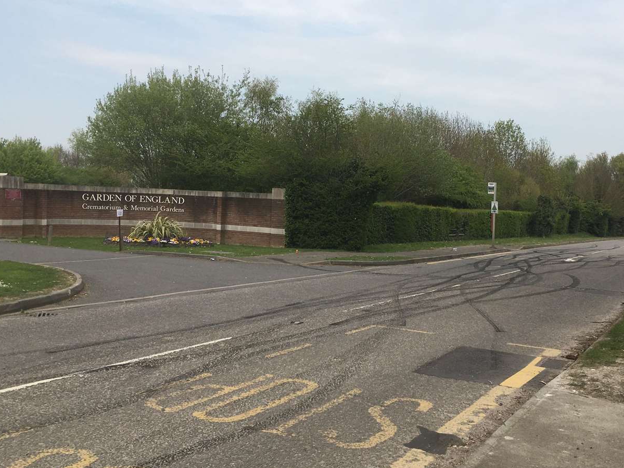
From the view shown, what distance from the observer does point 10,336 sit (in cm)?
858

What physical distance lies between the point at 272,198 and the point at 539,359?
18.7 meters

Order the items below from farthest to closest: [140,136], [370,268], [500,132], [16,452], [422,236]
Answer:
[500,132] → [140,136] → [422,236] → [370,268] → [16,452]

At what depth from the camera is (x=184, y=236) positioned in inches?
1052

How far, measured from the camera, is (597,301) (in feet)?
41.2

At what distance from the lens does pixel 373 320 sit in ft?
32.0

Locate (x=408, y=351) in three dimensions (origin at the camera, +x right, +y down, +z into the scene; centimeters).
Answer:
(122, 147, 765)

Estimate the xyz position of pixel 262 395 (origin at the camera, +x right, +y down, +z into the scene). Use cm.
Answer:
(-46, 150, 576)

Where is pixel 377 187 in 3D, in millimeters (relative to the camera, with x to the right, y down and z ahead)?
(2624, -1866, 24438)

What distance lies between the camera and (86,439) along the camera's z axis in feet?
15.3

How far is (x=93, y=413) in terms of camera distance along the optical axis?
5.28 metres

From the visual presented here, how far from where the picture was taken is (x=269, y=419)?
5107 millimetres

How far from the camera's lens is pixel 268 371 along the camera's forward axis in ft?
21.7

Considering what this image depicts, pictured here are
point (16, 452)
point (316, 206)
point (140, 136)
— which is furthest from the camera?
point (140, 136)

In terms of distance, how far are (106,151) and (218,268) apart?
27.2 metres

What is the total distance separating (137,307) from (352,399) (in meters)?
6.38

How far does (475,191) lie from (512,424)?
3886cm

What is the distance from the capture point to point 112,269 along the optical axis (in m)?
16.8

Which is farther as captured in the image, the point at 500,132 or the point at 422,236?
the point at 500,132

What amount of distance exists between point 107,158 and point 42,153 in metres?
27.2

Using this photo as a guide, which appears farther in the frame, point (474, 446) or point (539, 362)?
point (539, 362)

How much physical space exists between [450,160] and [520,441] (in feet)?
115

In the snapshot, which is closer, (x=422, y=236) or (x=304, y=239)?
(x=304, y=239)
